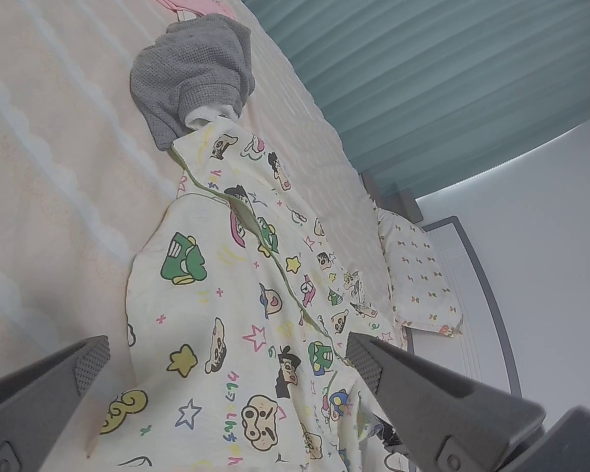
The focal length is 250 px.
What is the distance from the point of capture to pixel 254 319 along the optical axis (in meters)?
0.240

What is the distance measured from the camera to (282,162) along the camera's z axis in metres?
0.470

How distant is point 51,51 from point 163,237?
0.201 m

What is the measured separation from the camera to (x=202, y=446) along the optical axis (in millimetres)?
149

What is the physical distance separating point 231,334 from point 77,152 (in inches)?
7.71

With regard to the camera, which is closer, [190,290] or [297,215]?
[190,290]

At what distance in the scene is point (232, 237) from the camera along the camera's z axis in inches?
9.67

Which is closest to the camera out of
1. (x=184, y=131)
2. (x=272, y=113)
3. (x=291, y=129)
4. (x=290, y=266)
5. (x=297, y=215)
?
(x=184, y=131)

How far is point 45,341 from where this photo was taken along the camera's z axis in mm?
89

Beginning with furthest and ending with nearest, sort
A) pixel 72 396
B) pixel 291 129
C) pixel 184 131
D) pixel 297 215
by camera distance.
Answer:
pixel 291 129 > pixel 297 215 > pixel 184 131 > pixel 72 396

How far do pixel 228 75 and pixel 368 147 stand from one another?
62.08 inches

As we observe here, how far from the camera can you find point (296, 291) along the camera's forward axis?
13.06 inches

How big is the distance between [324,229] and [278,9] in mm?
1276

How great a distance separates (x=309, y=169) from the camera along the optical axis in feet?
1.992

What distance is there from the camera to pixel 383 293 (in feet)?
2.958

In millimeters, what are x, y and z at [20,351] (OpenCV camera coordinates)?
(-135, 66, 75)

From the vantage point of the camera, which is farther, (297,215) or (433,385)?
(297,215)

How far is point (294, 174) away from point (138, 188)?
1.166ft

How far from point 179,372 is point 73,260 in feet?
0.329

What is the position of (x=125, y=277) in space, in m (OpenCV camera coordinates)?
(-0.115, 0.031, 0.148)

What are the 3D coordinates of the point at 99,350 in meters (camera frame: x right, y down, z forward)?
(-0.072, 0.047, 0.074)

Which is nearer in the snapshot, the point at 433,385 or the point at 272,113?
the point at 433,385

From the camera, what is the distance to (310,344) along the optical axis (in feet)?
1.100
